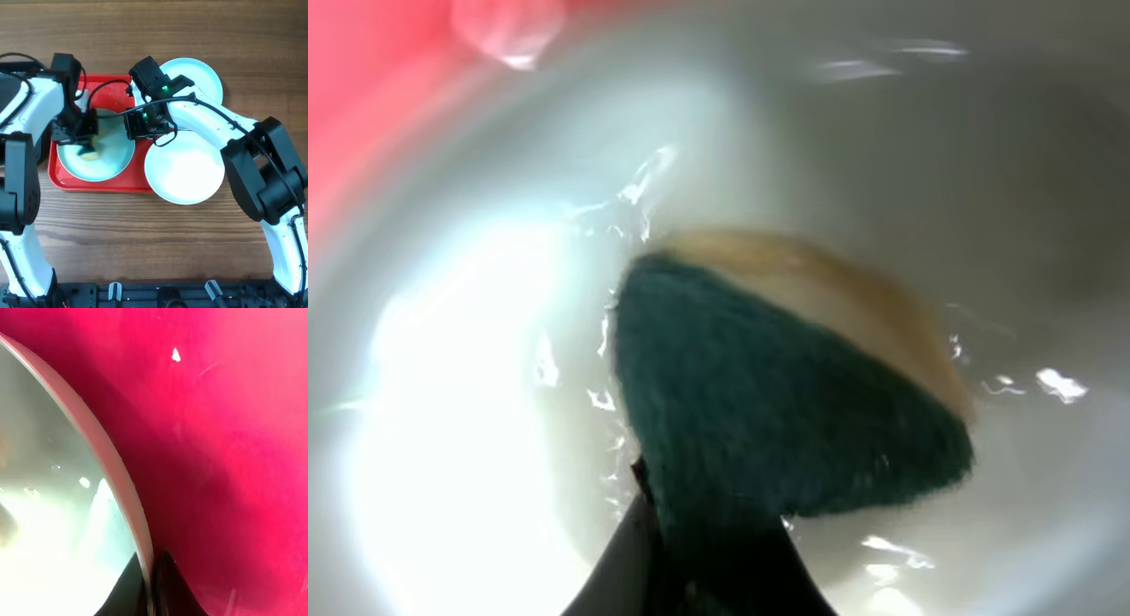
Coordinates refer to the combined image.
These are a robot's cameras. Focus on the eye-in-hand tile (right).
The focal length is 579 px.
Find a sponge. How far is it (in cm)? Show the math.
Pixel: (793, 400)
Opposite edges: (775, 235), (805, 516)
Span in the image = sqrt((805 - 775)**2 + (516 - 235)**2) = 283 px
Real span ~ 4.2 cm
Distance from the camera = focal length * real span / span in the image = 579 * 4.2 / 283 = 8.6 cm
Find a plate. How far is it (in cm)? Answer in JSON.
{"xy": [440, 446], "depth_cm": 8.5}
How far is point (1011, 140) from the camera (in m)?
0.08
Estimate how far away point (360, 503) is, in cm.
8.6
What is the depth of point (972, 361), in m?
0.10
